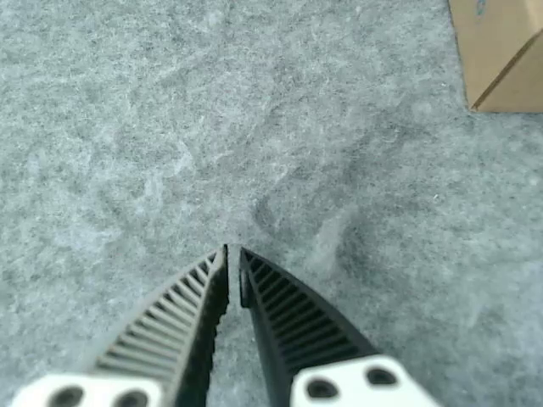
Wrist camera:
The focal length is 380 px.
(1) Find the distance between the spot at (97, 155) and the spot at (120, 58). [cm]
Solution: Close to 5.3 cm.
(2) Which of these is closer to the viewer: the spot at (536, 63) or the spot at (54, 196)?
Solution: The spot at (536, 63), I think.
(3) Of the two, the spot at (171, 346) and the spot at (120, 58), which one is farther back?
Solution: the spot at (120, 58)
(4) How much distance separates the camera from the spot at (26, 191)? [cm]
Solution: Its depth is about 16.7 cm.
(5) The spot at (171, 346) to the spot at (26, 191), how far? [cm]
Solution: Around 12.2 cm, point to point.
